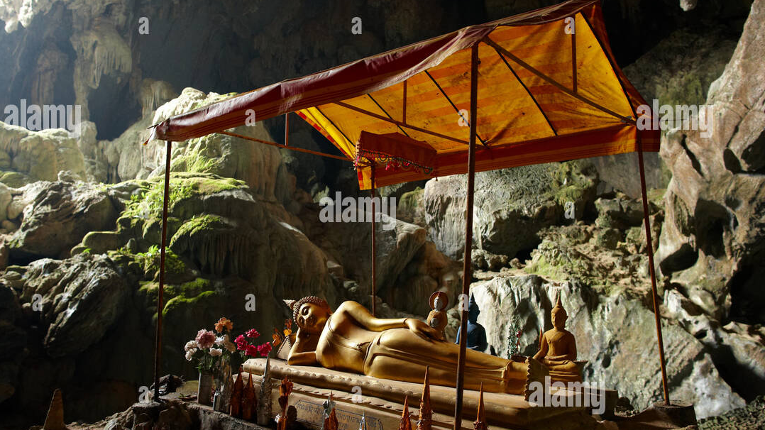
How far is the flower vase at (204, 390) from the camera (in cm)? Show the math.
Endpoints: (206, 372), (204, 405)
Physical size: about 33.1 cm
Size in pixels = sqrt((206 - 204)^2 + (405 - 372)^2) = 33 px
Focal length: about 530 px
Depth = focal length * physical size / size in pixels = 530 * 33.1 / 33 = 531.6 cm
